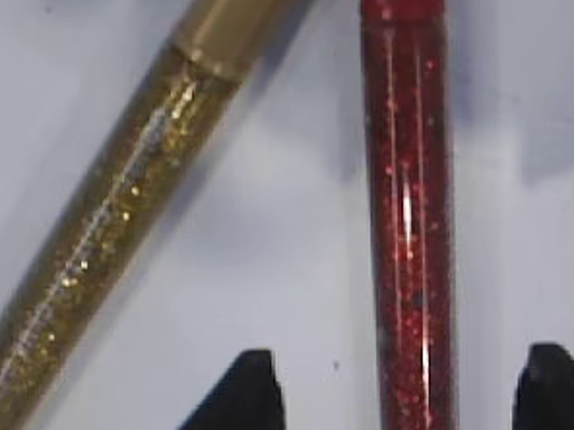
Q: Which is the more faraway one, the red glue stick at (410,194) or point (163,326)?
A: point (163,326)
